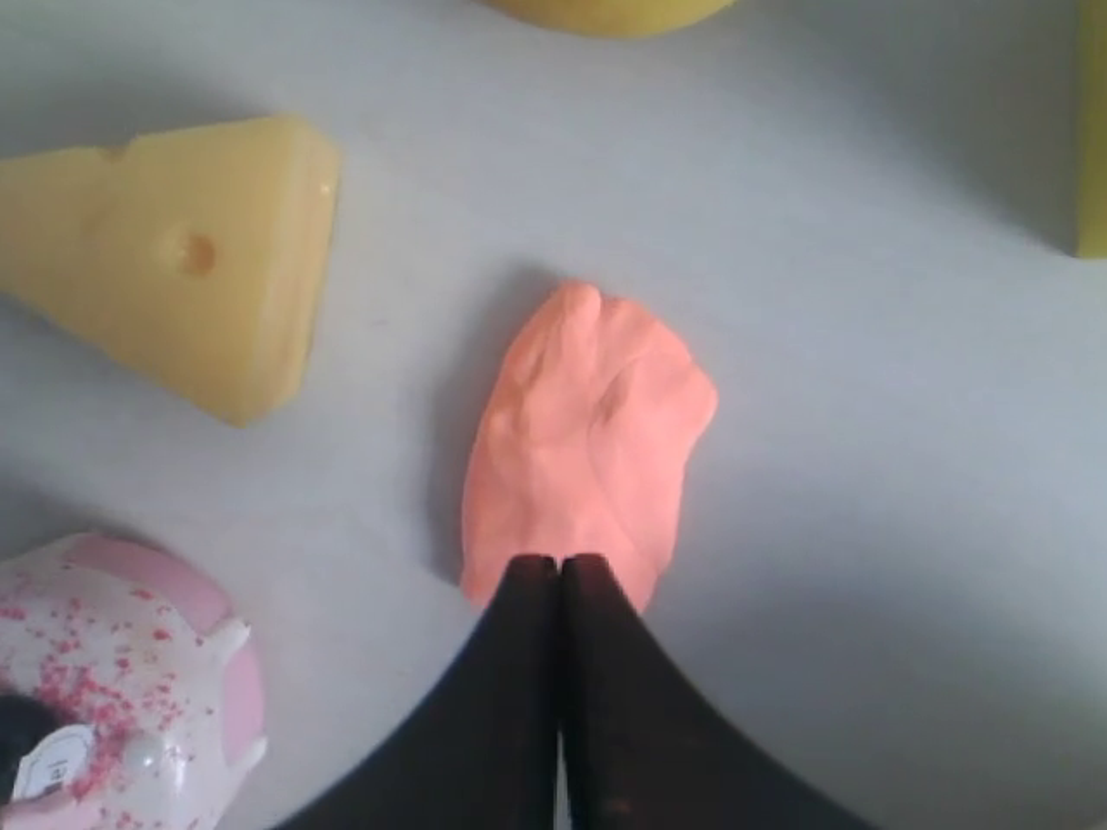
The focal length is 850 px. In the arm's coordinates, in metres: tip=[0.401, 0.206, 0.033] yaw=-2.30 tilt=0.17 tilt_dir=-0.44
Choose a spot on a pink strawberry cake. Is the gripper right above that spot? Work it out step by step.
Pink strawberry cake: pixel (104, 675)
Going straight down, the gripper lands at: (568, 502)
Error right in the picture ≈ -0.080 m
Error up in the picture ≈ -0.026 m
Picture right, in the arm's axes = (cos(yaw), sin(yaw)) = (cos(-2.30), sin(-2.30)) = (-0.666, -0.746)
Picture up, in the arm's axes = (-sin(yaw), cos(yaw)) = (0.746, -0.666)
Move = error right × picture right + error up × picture up = -0.080 × (-0.666, -0.746) + (-0.026) × (0.746, -0.666) = (0.034, 0.077) m
New position = tip + move = (0.401, 0.206) + (0.034, 0.077) = (0.435, 0.283) m
Length of the move = √(0.034² + 0.077²) = 0.084 m
Lined up (within 0.02 m)? 0.084 ≥ 0.02, so no
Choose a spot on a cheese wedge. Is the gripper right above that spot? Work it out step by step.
Cheese wedge: pixel (182, 253)
Going straight down, the gripper lands at: (568, 502)
Error right in the picture ≈ -0.069 m
Error up in the picture ≈ 0.047 m
Picture right, in the arm's axes = (cos(yaw), sin(yaw)) = (cos(-2.30), sin(-2.30)) = (-0.666, -0.746)
Picture up, in the arm's axes = (-sin(yaw), cos(yaw)) = (0.746, -0.666)
Move = error right × picture right + error up × picture up = -0.069 × (-0.666, -0.746) + 0.047 × (0.746, -0.666) = (0.081, 0.020) m
New position = tip + move = (0.401, 0.206) + (0.081, 0.020) = (0.482, 0.226) m
Length of the move = √(0.081² + 0.020²) = 0.083 m
Lined up (within 0.02 m)? 0.083 ≥ 0.02, so no
